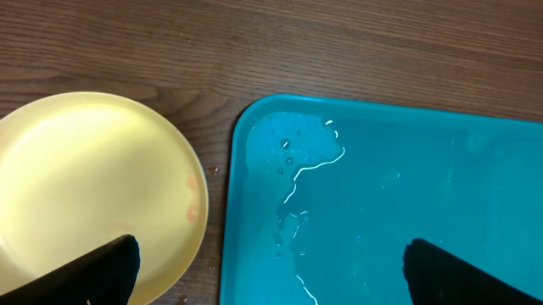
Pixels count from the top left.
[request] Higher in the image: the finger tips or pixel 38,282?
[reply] the finger tips
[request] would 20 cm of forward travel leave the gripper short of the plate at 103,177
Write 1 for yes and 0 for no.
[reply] 0
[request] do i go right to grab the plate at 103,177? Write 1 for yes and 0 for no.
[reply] 0
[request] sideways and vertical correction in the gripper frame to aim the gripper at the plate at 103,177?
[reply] left by 15.0 cm, down by 5.4 cm
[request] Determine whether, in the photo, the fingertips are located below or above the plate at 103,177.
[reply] below
